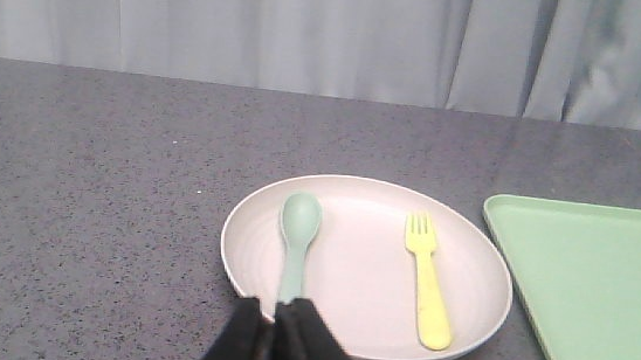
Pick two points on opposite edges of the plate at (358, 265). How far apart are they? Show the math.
Actual size ≈ 22.0 cm
Edge pixels: (241, 202), (494, 332)
Size in the image = sqrt((494 - 241)^2 + (332 - 202)^2) = 284 px
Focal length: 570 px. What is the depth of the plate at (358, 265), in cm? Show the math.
Distance from the camera = focal length * actual size / size in the image = 570 * 22.0 / 284 = 44.2 cm
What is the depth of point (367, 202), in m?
0.532
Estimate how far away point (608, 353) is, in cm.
41.7
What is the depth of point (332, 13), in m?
0.720
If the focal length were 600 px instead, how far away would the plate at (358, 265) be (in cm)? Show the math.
Distance from the camera = focal length * actual size / size in the image = 600 * 22.0 / 284 = 46.5 cm
